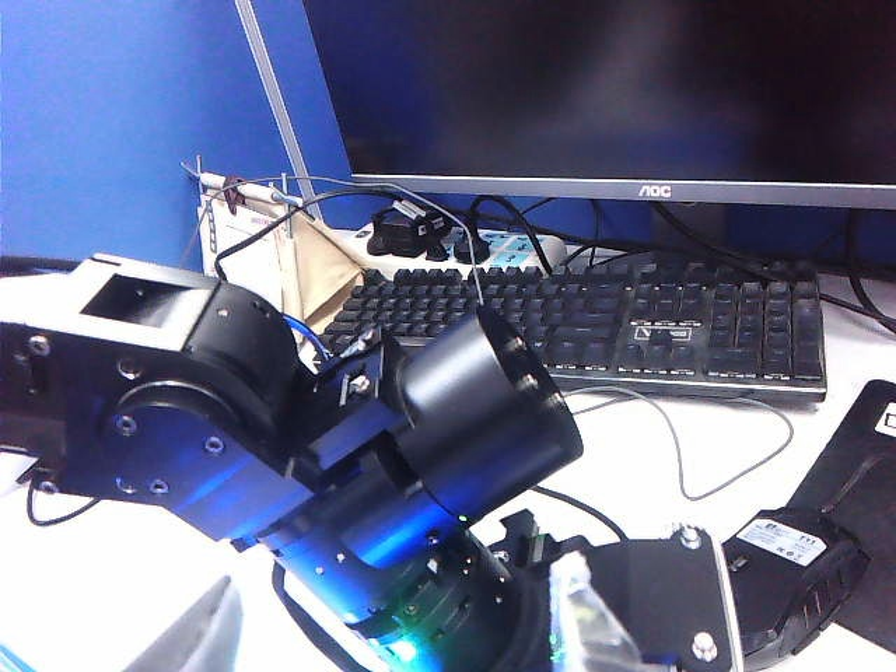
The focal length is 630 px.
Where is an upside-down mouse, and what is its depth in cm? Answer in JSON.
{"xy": [791, 553], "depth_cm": 32.4}
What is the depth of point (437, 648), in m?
0.223
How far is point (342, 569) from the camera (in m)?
0.211
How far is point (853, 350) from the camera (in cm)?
50.2
